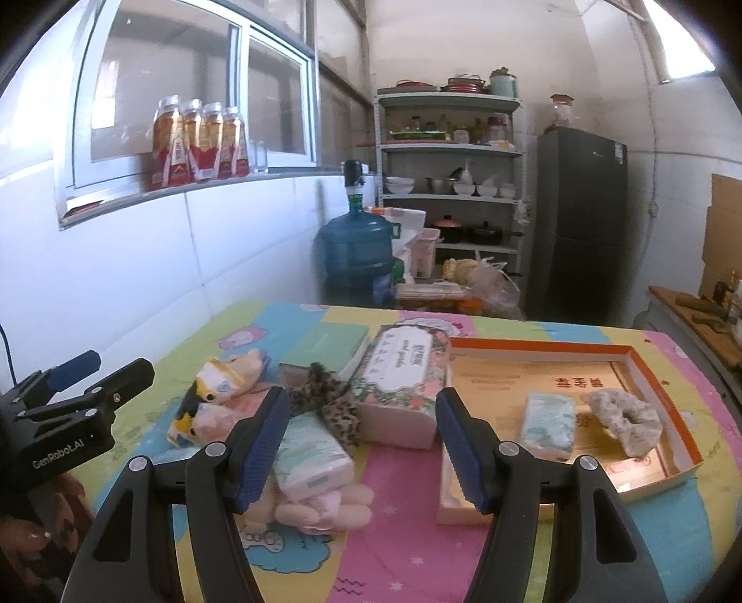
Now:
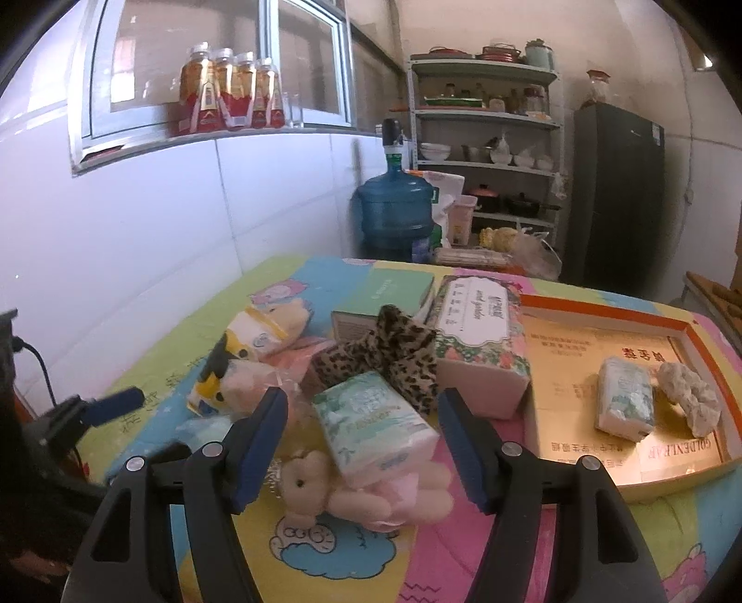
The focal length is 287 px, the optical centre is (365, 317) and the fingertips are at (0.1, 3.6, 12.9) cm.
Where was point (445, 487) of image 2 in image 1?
[365, 503]
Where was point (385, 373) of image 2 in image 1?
[320, 413]
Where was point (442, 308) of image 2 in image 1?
[370, 358]
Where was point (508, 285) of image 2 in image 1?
[436, 332]
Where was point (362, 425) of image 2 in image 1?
[294, 454]
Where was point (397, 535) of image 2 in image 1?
[331, 540]
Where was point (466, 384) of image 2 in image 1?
[384, 422]
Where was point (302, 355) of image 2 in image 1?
[256, 399]
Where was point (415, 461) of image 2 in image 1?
[337, 482]
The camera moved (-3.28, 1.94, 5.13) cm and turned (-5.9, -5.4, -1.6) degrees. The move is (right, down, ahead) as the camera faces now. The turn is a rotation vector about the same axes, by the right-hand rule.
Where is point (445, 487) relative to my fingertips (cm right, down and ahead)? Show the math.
In image 1: (365, 503)
Lens distortion: too large to triangulate
Depth by eye ≈ 14.4 cm
Right of the camera ≈ 4.8 cm
Down from the camera ≈ 10.1 cm
Offset = (right, down, depth) - fingertips = (4.8, 10.1, 14.4) - (0.1, 3.6, 12.9) = (4.7, 6.5, 1.5) cm
If I closed now, would that point be between the fingertips? no
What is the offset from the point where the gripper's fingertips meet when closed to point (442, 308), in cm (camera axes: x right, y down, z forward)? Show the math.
In image 1: (370, 358)
Lens distortion: small
With the camera's turn undone = (370, 358) rotated by (5.9, 5.4, 1.6) degrees = (396, 329)
Disparity in x = 396 - 442 = -46 px
Pixels from centre = 396 - 365 = 31 px
Depth = (focal length * move right - pixels from centre * move ahead) / disparity = (287 * (-3.28) - 31 * 5.13) / (-46) = (-941.36 - 159.03) / (-46) = -1100.39 / (-46) = 23.9 cm
Right of the camera ≈ 6.6 cm
Down from the camera ≈ -0.8 cm
Offset = (right, down, depth) - fingertips = (6.6, -0.8, 23.9) - (0.1, 3.6, 12.9) = (6.5, -4.4, 11.0) cm
If I closed now, would that point be between the fingertips? no
